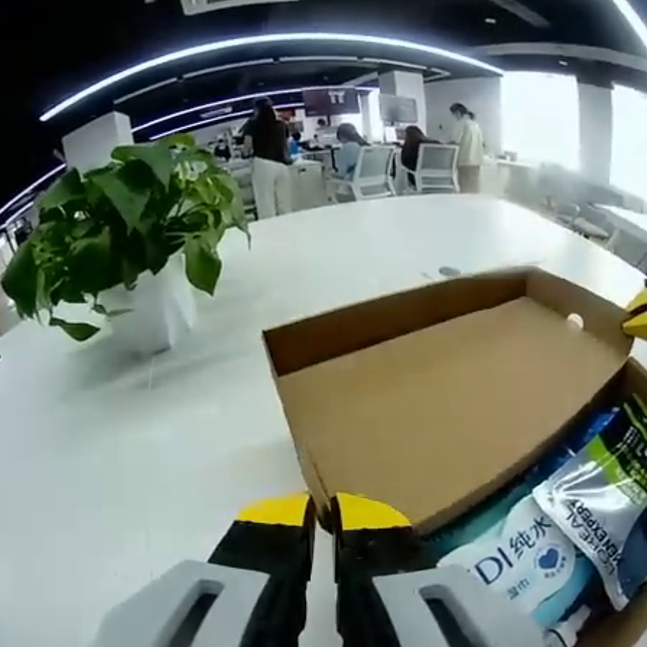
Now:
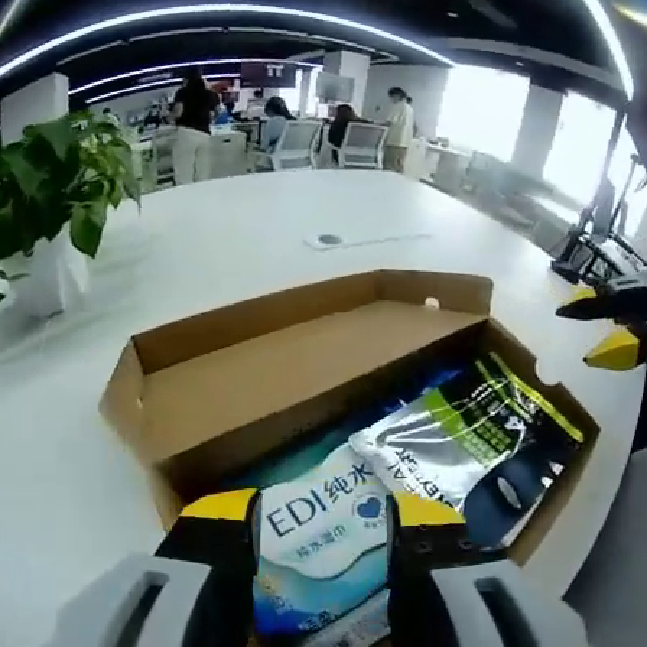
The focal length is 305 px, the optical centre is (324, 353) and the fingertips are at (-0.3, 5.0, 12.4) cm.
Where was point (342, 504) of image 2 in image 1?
[526, 558]
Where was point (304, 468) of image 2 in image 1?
[488, 525]
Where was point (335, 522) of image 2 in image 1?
[520, 576]
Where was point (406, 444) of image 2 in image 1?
[578, 493]
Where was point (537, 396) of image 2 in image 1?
out of view
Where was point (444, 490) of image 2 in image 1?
[609, 533]
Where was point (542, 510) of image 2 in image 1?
out of view
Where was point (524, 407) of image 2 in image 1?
out of view
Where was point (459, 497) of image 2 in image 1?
[622, 539]
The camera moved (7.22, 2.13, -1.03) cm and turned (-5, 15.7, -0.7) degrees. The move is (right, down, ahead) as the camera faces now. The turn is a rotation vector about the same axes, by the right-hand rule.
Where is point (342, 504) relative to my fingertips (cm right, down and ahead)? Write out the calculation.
In image 1: (526, 558)
Lens distortion: too large to triangulate
Estimated depth ≈ 17.4 cm
Right of the camera ≈ 1.2 cm
Down from the camera ≈ 9.5 cm
Offset = (right, down, depth) - fingertips = (1.2, 9.5, 17.4) - (-0.3, 5.0, 12.4) = (1.5, 4.5, 5.0) cm
Between the fingers? no
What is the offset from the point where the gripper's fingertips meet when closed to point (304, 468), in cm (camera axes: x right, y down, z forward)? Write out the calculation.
In image 1: (488, 525)
Lens distortion: too large to triangulate
Estimated depth ≈ 19.3 cm
Right of the camera ≈ -1.4 cm
Down from the camera ≈ 7.7 cm
Offset = (right, down, depth) - fingertips = (-1.4, 7.7, 19.3) - (-0.3, 5.0, 12.4) = (-1.1, 2.7, 6.9) cm
Between the fingers? no
